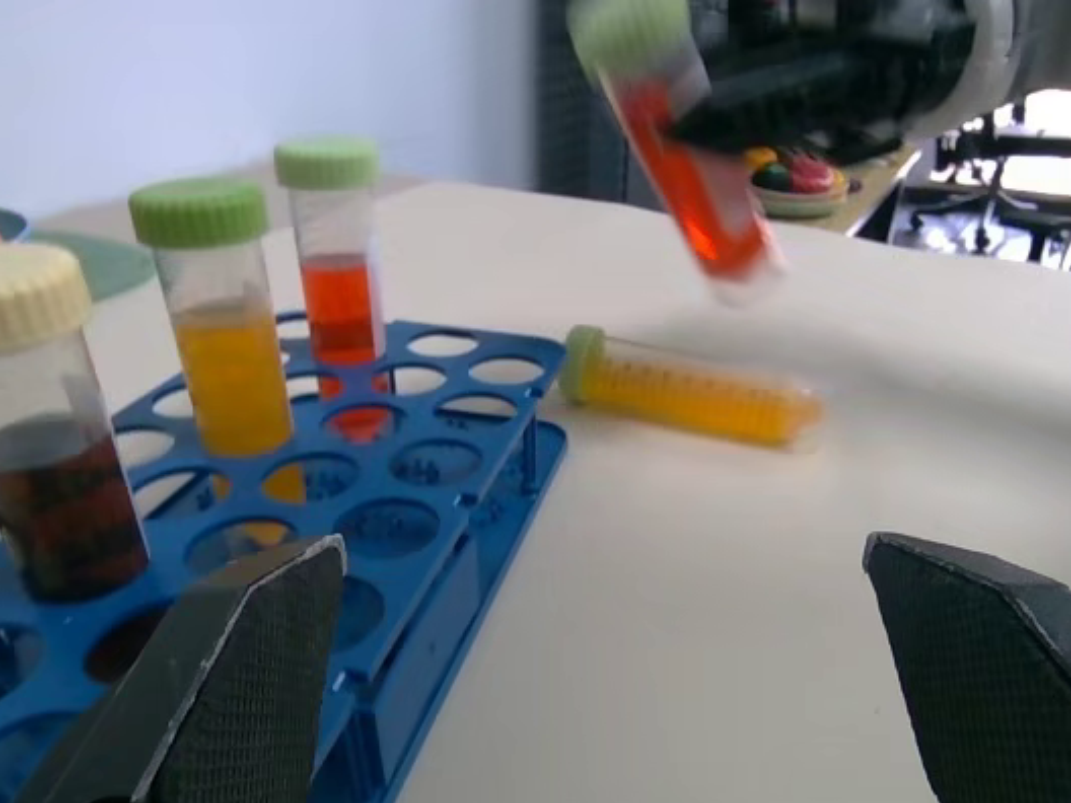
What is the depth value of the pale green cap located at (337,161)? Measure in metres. 0.256
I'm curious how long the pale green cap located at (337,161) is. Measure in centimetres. 3.3
